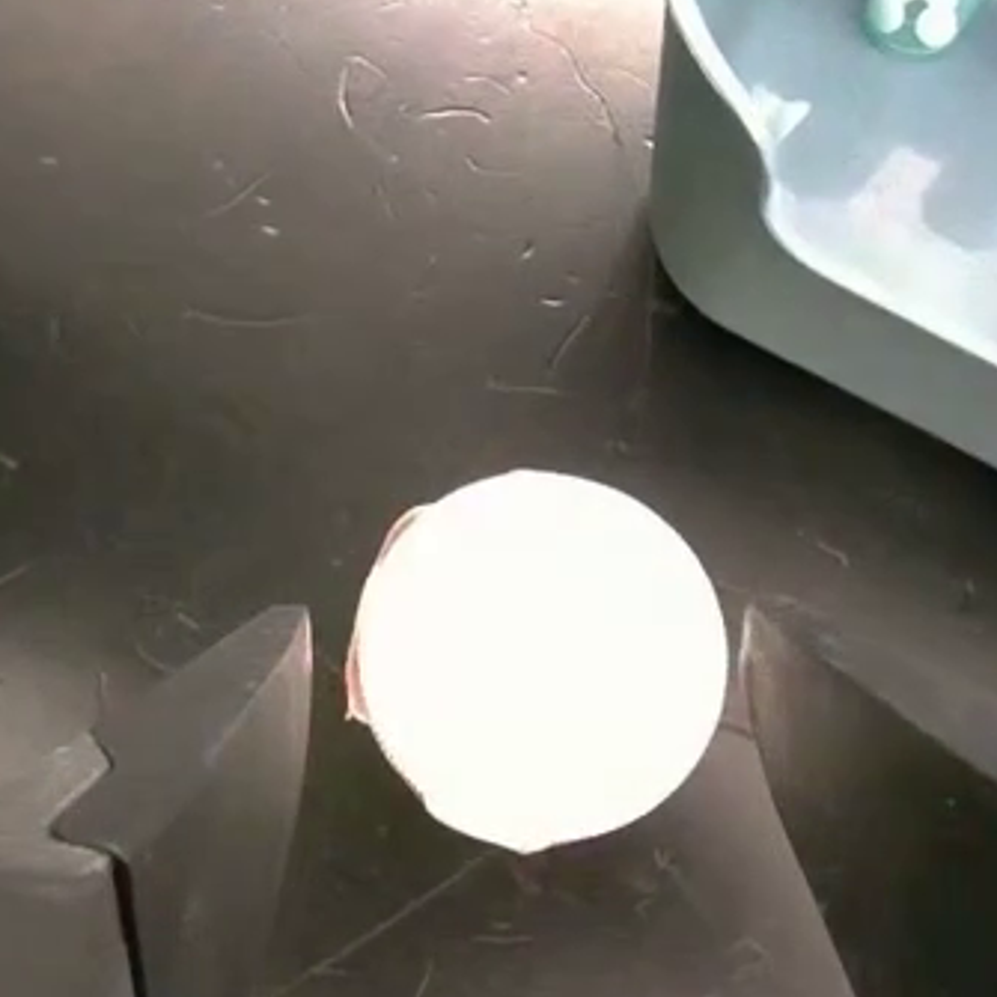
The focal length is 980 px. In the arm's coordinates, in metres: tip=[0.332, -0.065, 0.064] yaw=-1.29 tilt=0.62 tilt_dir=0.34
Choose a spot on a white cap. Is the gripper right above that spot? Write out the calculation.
White cap: pixel (537, 656)
Going straight down, the gripper lands at: (544, 662)
Gap right in the picture ≈ -0.001 m
Gap up in the picture ≈ 0.000 m
Picture right, in the arm's axes = (cos(yaw), sin(yaw)) = (cos(-1.29), sin(-1.29)) = (0.277, -0.961)
Picture up, in the arm's axes = (-sin(yaw), cos(yaw)) = (0.961, 0.277)
Move = gap right × picture right + gap up × picture up = -0.001 × (0.277, -0.961) + 0.000 × (0.961, 0.277) = (0.000, 0.001) m
Goal = tip + move = (0.332, -0.065) + (0.000, 0.001) = (0.332, -0.064) m
Distance to move = √(0.000² + 0.001²) = 0.001 m
Lined up (within 0.02 m)? 0.001 < 0.02, so yes
